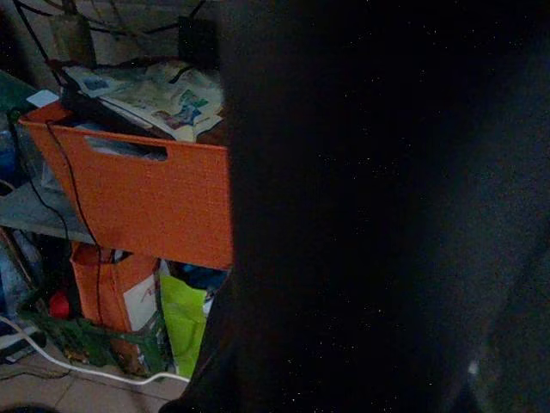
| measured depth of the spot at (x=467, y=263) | 5.3 centimetres |
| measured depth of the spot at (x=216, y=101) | 48.1 centimetres |
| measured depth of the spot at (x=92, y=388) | 82.8 centimetres |
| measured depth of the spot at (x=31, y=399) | 81.4 centimetres |
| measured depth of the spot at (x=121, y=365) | 77.3 centimetres |
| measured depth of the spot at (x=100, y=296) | 64.3 centimetres |
